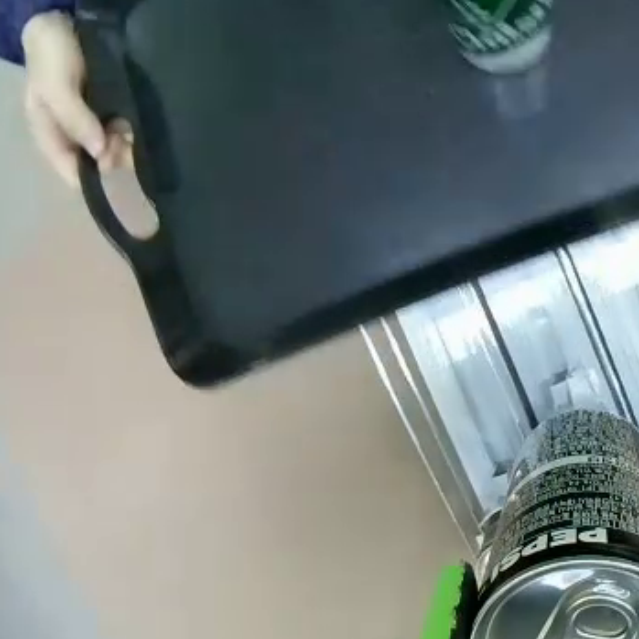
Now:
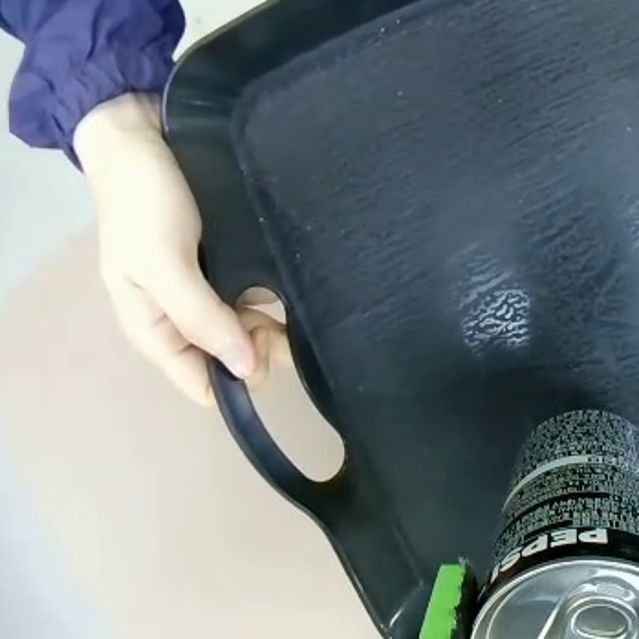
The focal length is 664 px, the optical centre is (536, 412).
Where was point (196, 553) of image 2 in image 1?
[136, 475]
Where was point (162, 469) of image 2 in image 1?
[111, 399]
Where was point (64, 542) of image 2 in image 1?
[32, 476]
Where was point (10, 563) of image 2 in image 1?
[5, 574]
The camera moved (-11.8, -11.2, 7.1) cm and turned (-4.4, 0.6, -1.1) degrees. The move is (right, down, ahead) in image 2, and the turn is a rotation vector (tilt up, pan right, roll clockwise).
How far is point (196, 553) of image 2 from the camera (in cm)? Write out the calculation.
Match in image 1: (136, 475)
Lens distortion: too large to triangulate
Depth by eye ≈ 51.4 cm
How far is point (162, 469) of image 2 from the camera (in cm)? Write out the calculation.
Match in image 1: (111, 399)
Lens distortion: too large to triangulate
Depth by eye ≈ 49.0 cm
